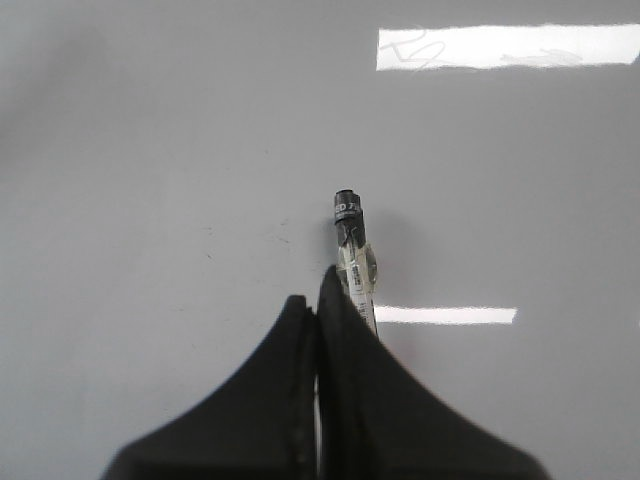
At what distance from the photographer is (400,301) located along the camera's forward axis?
1.181 ft

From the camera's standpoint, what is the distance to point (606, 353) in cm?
35.0

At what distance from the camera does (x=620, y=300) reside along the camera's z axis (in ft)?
1.181

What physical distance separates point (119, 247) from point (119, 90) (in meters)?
0.132

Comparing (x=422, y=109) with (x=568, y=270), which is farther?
(x=422, y=109)

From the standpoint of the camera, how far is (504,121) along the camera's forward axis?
15.68 inches

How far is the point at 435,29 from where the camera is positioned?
42.0 centimetres

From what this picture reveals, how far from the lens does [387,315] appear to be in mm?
357

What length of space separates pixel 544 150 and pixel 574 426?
0.667 feet

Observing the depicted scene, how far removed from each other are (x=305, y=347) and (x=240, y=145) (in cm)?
31.4

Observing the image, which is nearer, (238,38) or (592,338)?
(592,338)

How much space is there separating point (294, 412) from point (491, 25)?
0.429m

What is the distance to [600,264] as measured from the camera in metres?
0.367

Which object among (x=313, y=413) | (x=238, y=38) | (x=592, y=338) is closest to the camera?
(x=313, y=413)

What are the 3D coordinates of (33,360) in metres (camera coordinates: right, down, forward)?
(-0.203, 0.101, 0.349)

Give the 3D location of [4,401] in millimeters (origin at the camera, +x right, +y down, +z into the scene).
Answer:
(-219, 127, 342)

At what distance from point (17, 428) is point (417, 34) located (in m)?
0.425

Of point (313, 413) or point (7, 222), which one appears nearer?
point (313, 413)

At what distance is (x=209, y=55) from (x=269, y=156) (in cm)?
10.4

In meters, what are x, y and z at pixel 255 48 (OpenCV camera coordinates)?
(-0.055, -0.143, 0.415)

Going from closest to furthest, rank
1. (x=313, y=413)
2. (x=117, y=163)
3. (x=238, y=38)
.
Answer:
(x=313, y=413)
(x=117, y=163)
(x=238, y=38)

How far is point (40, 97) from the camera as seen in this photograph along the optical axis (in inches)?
15.88

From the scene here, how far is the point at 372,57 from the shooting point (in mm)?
413
